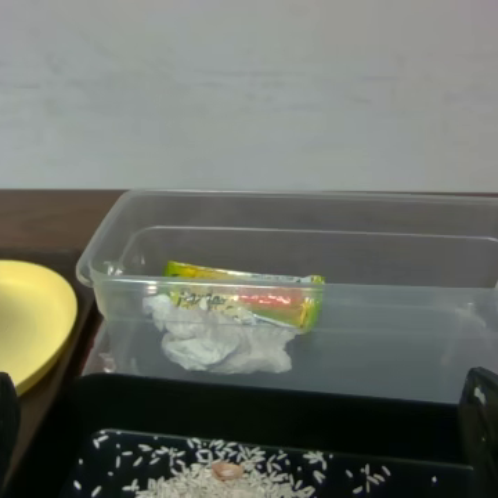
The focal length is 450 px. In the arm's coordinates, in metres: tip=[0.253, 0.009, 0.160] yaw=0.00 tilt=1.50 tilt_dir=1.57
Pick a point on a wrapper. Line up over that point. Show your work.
Wrapper: at (241, 292)
Going straight down, the gripper lands: below the picture
Gap right in the picture ≈ 0.005 m
Gap up in the picture ≈ 0.151 m
Picture right, in the arm's axes = (cos(yaw), sin(yaw)) = (cos(0.00), sin(0.00)) = (1.000, 0.000)
Picture up, in the arm's axes = (-sin(yaw), cos(yaw)) = (0.000, 1.000)
Move = gap right · picture right + gap up · picture up = 0.005 · (1.000, 0.000) + 0.151 · (0.000, 1.000) = (0.005, 0.151) m
Goal = tip + move = (0.253, 0.009) + (0.005, 0.151) = (0.258, 0.160) m
Length of the move = √(0.005² + 0.151²) = 0.151 m
Lined up already (within 0.02 m)? 0.151 ≥ 0.02, so no
